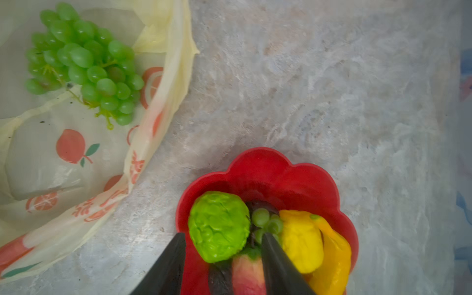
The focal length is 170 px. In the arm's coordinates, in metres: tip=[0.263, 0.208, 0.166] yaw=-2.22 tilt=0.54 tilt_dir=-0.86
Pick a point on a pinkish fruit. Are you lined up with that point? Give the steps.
Pinkish fruit: at (248, 271)
Spot straight below the gripper: (216, 200)
Error right in the picture ≈ 0.034 m
Error up in the picture ≈ -0.068 m
Picture right, in the arm's axes = (cos(yaw), sin(yaw)) = (cos(-2.22), sin(-2.22)) = (-0.605, -0.797)
Picture up, in the arm's axes = (-sin(yaw), cos(yaw)) = (0.797, -0.605)
Move = error right * picture right + error up * picture up = 0.034 * (-0.605, -0.797) + (-0.068) * (0.797, -0.605) = (-0.075, 0.014) m
Target = tip + move = (0.263, 0.208) + (-0.075, 0.014) = (0.188, 0.222) m
Distance to move = sqrt((-0.075)^2 + 0.014^2) = 0.076 m
Lined up (within 0.02 m)? 0.076 >= 0.02, so no
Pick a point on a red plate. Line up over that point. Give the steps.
Red plate: at (261, 175)
Spot straight below the gripper: (216, 200)
Error right in the picture ≈ 0.068 m
Error up in the picture ≈ 0.023 m
Picture right, in the arm's axes = (cos(yaw), sin(yaw)) = (cos(-2.22), sin(-2.22)) = (-0.605, -0.797)
Picture up, in the arm's axes = (-sin(yaw), cos(yaw)) = (0.797, -0.605)
Move = error right * picture right + error up * picture up = 0.068 * (-0.605, -0.797) + 0.023 * (0.797, -0.605) = (-0.023, -0.068) m
Target = tip + move = (0.263, 0.208) + (-0.023, -0.068) = (0.240, 0.140) m
Distance to move = sqrt((-0.023)^2 + (-0.068)^2) = 0.072 m
Lined up before moving (within 0.02 m)? 0.072 >= 0.02, so no
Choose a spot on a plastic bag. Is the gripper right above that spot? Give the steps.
Plastic bag: at (64, 186)
Spot straight below the gripper: (216, 200)
Error right in the picture ≈ -0.197 m
Error up in the picture ≈ 0.008 m
Picture right, in the arm's axes = (cos(yaw), sin(yaw)) = (cos(-2.22), sin(-2.22)) = (-0.605, -0.797)
Picture up, in the arm's axes = (-sin(yaw), cos(yaw)) = (0.797, -0.605)
Move = error right * picture right + error up * picture up = -0.197 * (-0.605, -0.797) + 0.008 * (0.797, -0.605) = (0.126, 0.152) m
Target = tip + move = (0.263, 0.208) + (0.126, 0.152) = (0.389, 0.360) m
Distance to move = sqrt(0.126^2 + 0.152^2) = 0.197 m
Lined up (within 0.02 m)? 0.197 >= 0.02, so no
